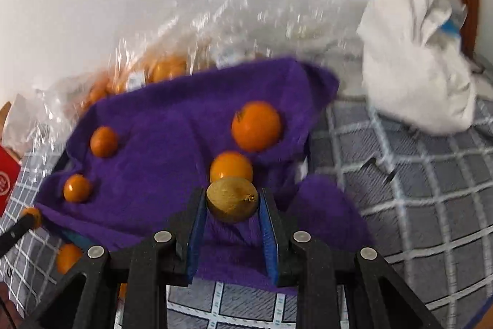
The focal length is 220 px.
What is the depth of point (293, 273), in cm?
6.3
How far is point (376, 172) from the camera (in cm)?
14.5
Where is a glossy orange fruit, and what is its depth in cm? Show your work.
Position in the image: (256, 125)
Endpoints: (233, 137), (279, 114)
Span in pixels = √((279 − 233)² + (137 − 114)²) = 51 px
Real span ≈ 4.2 cm
Distance = focal length × real span / span in pixels = 220 × 4.2 / 51 = 18.1 cm
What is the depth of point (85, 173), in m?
0.255
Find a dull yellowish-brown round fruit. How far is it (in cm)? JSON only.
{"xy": [232, 198], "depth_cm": 10.9}
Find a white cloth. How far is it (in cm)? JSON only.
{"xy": [417, 80], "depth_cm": 12.6}
